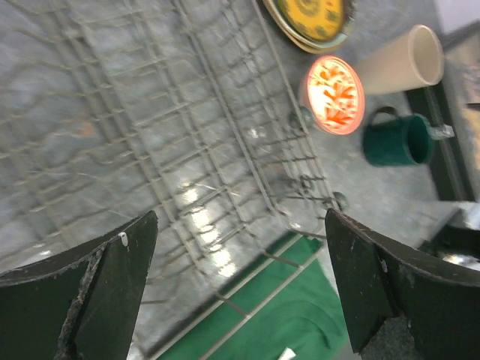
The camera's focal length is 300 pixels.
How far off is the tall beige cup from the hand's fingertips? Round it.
~40 cm
